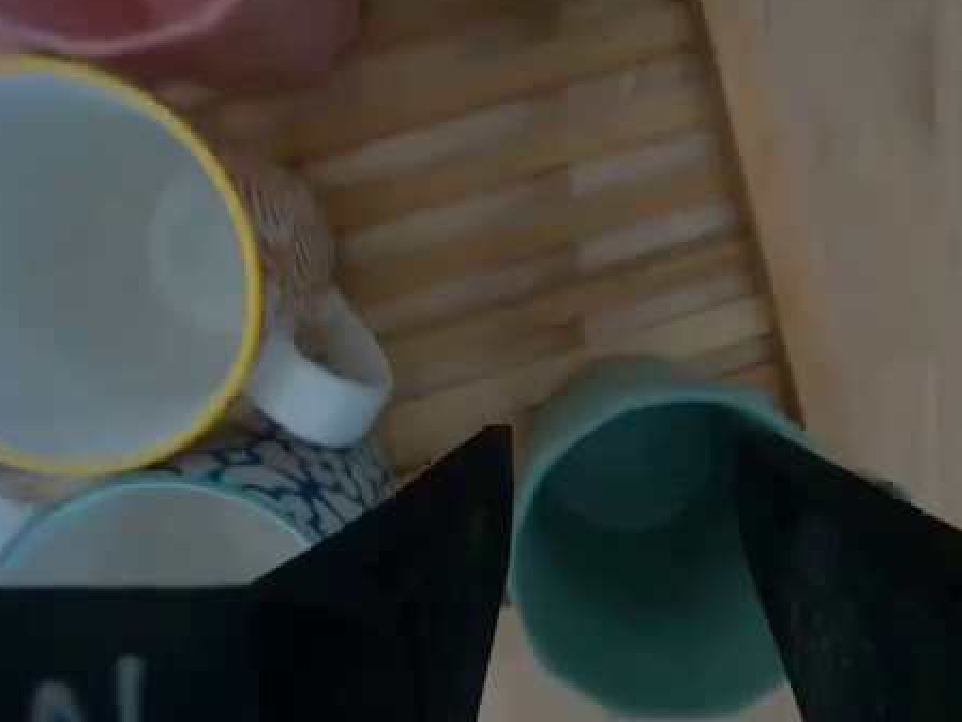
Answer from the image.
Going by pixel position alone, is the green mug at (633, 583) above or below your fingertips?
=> Below.
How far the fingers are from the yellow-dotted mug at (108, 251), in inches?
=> Around 7.4 in.
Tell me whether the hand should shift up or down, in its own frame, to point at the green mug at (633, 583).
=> Down.
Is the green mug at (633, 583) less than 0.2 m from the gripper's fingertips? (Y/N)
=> Y.
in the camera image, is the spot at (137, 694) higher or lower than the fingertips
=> Lower.
